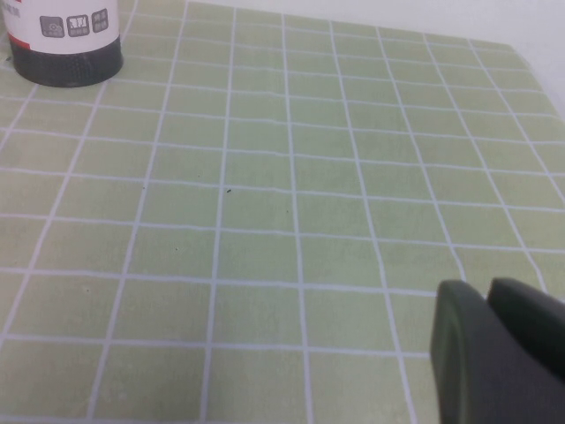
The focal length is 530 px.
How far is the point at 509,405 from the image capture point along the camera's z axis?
2.76 inches

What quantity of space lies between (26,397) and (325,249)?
0.14 meters

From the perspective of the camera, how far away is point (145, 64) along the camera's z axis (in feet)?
1.25

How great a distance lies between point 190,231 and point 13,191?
90 mm

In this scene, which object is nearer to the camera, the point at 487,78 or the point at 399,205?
the point at 399,205

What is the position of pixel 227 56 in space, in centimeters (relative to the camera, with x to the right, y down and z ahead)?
(-4.1, -12.7, 40.9)

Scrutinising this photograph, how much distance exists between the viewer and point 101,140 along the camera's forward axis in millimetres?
308

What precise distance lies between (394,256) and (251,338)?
8.9cm

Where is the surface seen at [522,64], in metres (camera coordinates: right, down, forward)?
(0.214, -0.141, 0.479)

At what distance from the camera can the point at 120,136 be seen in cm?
31.3

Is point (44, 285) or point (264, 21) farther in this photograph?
point (264, 21)

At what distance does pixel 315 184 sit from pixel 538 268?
0.12 meters

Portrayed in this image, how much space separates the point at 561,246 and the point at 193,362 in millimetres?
208

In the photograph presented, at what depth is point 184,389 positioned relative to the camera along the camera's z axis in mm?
198

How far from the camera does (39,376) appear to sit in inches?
7.66

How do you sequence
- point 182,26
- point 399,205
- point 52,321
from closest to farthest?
1. point 52,321
2. point 399,205
3. point 182,26

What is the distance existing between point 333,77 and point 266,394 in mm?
275

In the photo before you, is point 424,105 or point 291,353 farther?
point 424,105

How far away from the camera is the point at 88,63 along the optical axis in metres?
0.34

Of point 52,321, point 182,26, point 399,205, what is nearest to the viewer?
point 52,321

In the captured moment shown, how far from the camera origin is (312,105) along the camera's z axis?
37.1 centimetres

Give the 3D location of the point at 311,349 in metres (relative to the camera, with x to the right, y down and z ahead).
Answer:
(0.012, 0.051, 0.219)

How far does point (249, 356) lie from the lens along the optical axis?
21.2 centimetres
